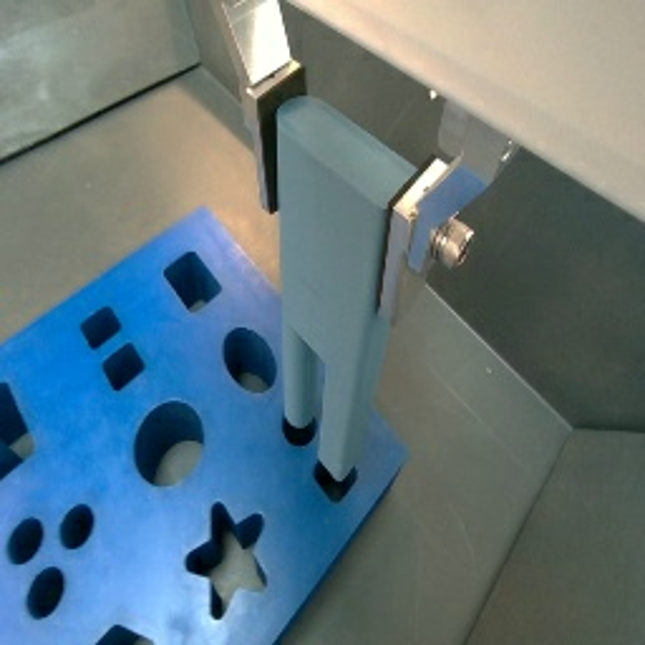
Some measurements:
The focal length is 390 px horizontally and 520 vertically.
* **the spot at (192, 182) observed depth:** 42.5 centimetres
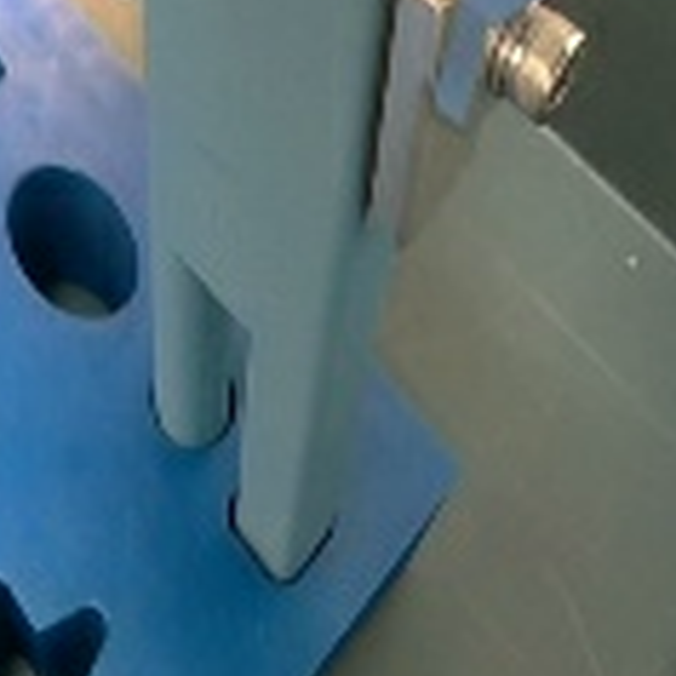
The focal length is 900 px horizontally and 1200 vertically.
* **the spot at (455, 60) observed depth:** 10.9 centimetres
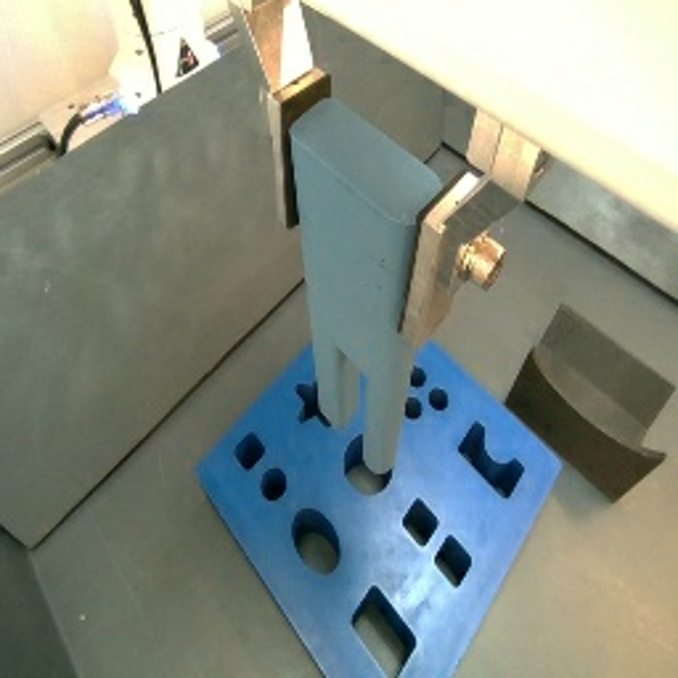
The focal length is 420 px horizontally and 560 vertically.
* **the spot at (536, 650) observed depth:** 33.9 centimetres
